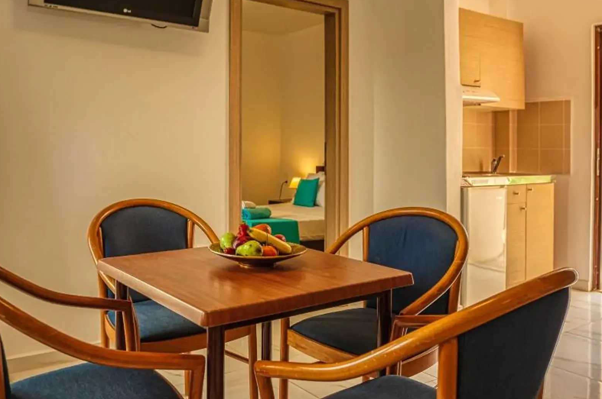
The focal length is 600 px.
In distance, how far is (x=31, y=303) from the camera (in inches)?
117

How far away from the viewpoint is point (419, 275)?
7.33 ft

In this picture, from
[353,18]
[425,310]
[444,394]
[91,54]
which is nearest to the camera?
[444,394]

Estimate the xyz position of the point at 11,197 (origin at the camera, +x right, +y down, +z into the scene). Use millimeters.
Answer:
(-1426, -6, 2942)

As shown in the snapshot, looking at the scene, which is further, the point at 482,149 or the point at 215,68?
the point at 482,149

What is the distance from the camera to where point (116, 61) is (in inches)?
128

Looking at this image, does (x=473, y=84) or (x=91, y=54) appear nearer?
(x=91, y=54)

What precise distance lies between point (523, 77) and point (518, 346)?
4.54 m

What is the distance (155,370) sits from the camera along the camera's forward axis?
156 centimetres

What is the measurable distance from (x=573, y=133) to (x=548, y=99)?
0.37m

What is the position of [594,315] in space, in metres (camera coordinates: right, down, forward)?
(2.02, 0.81, 4.18)

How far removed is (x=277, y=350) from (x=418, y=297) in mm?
1341

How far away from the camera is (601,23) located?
4894 millimetres

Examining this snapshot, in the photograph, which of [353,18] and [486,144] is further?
[486,144]

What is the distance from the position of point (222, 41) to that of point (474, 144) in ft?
8.65

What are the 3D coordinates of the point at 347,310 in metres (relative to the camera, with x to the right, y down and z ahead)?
(0.18, 0.45, 2.38)

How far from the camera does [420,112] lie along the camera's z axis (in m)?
4.12

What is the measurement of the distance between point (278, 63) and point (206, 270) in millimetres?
7026

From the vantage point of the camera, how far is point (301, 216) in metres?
5.85

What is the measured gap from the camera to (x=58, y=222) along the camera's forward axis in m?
3.08

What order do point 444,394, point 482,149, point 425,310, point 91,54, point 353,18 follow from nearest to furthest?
point 444,394 → point 425,310 → point 91,54 → point 353,18 → point 482,149

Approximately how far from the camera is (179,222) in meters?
2.68

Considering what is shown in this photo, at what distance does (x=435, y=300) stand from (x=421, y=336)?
1.04m
